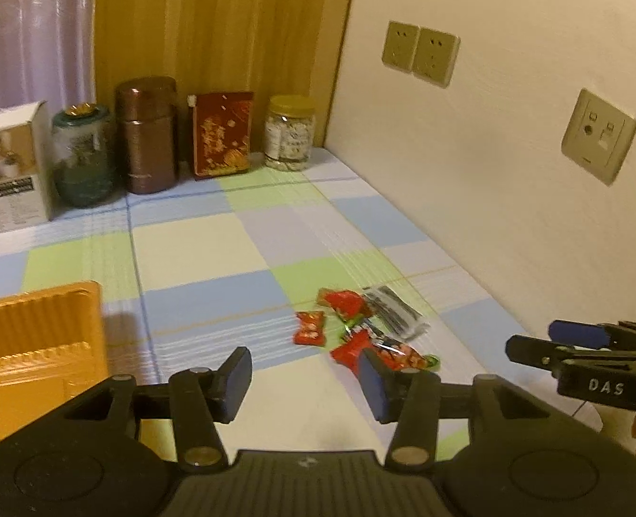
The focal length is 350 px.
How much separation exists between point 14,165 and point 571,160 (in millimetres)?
777

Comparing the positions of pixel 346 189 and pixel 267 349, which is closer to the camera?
pixel 267 349

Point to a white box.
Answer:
(7, 167)

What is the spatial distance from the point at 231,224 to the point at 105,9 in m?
0.451

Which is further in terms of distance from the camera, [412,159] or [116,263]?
[412,159]

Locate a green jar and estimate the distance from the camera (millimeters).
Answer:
[81, 156], 459 millimeters

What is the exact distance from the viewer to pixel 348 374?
361mm

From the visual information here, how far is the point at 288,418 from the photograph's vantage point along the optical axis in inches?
12.24

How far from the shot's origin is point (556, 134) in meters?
0.358

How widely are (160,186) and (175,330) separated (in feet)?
1.035

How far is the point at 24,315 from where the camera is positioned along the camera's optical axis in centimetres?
27.5

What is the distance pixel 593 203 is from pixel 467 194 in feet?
0.697

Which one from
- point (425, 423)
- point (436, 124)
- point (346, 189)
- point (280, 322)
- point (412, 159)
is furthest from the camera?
point (346, 189)

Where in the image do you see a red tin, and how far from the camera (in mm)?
(222, 134), 588 mm

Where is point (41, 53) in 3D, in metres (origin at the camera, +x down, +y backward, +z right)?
(-0.801, -0.866, -1.046)

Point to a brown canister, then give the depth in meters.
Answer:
(147, 134), 0.511 meters

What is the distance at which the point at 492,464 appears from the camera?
53 millimetres

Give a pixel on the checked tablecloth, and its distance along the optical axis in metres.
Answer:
(202,248), 0.482 metres

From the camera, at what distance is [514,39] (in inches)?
14.25

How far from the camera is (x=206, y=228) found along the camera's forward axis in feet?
1.707

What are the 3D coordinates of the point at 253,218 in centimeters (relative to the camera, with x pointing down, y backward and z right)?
(-6.4, -55.7, -10.2)

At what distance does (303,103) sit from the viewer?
2.150 feet

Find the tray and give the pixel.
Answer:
[17, 377]
